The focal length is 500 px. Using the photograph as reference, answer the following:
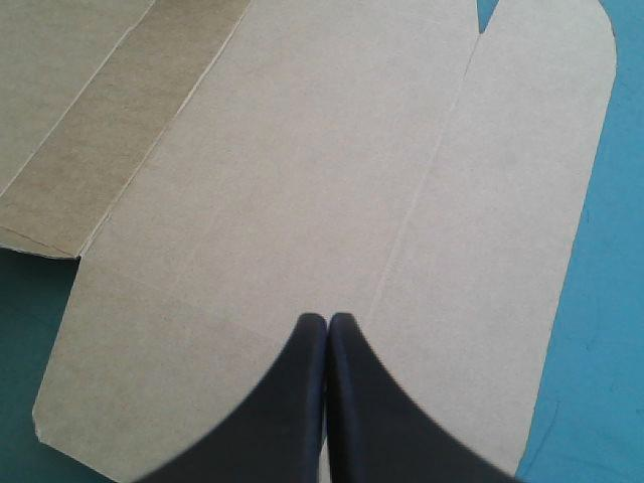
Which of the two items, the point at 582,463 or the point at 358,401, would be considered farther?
the point at 582,463

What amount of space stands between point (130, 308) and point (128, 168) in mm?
104

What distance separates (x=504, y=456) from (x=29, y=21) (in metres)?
0.478

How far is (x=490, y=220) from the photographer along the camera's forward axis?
0.321 m

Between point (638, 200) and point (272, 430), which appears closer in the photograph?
point (272, 430)

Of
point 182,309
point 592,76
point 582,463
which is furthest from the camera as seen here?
point 592,76

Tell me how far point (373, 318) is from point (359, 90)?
176mm

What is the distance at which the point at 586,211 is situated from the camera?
31.8 centimetres

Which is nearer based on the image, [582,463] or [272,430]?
[272,430]

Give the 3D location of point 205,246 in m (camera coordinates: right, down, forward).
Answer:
(-0.075, 0.018, 0.325)

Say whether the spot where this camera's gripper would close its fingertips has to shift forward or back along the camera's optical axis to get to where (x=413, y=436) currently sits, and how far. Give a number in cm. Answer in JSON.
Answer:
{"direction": "back", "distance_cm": 5.1}

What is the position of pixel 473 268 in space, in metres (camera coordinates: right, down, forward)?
(0.095, 0.031, 0.308)

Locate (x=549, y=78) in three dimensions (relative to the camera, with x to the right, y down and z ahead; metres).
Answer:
(0.167, -0.102, 0.366)

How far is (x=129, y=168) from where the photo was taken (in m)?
0.355

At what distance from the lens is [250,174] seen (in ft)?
1.138

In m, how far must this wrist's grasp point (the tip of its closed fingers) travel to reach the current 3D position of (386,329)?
0.180

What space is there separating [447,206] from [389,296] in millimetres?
73

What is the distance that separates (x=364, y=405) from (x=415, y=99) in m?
0.319

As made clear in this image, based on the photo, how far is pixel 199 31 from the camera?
413 millimetres

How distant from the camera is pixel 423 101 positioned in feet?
1.207

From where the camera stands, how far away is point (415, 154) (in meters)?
0.348

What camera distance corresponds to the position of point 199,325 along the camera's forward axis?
0.302 metres

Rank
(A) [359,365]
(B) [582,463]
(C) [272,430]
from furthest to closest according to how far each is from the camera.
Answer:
1. (B) [582,463]
2. (A) [359,365]
3. (C) [272,430]

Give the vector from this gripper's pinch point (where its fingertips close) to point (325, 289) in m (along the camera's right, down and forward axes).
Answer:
(0.002, 0.012, 0.184)

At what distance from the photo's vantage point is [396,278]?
309 mm

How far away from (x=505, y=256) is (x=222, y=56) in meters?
0.262

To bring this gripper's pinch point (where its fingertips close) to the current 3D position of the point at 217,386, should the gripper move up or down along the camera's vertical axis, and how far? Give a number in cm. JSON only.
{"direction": "down", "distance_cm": 6.4}
